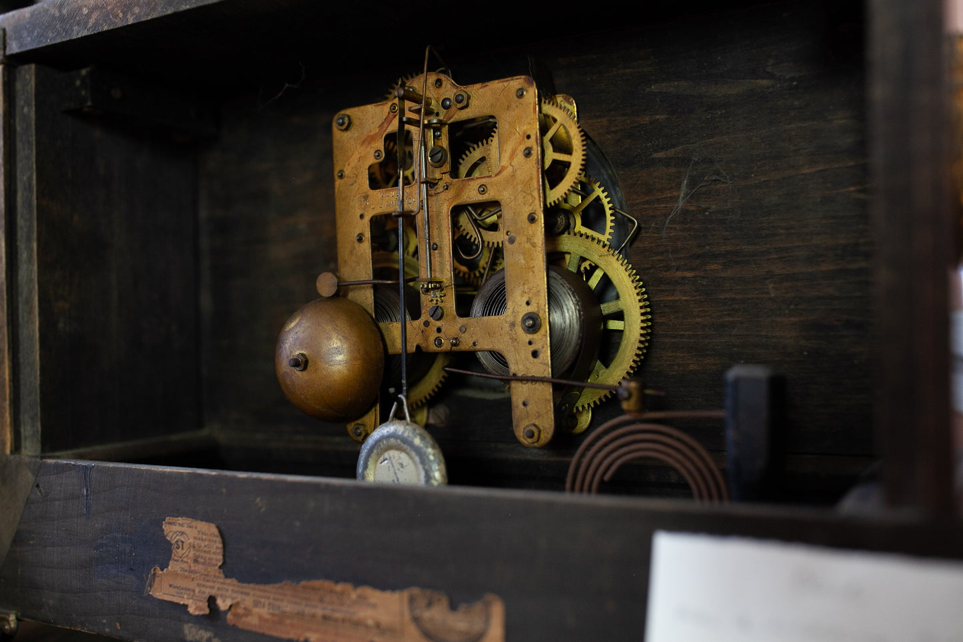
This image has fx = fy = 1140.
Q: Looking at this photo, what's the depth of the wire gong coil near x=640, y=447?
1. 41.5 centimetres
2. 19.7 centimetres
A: 1
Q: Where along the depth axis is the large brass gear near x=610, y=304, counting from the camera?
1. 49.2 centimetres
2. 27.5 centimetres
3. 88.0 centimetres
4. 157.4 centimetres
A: 1
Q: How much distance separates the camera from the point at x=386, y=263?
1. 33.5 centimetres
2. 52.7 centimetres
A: 2
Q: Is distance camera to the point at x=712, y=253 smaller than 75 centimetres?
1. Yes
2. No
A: 1
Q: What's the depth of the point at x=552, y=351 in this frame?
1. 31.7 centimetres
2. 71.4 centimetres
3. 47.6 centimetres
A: 3
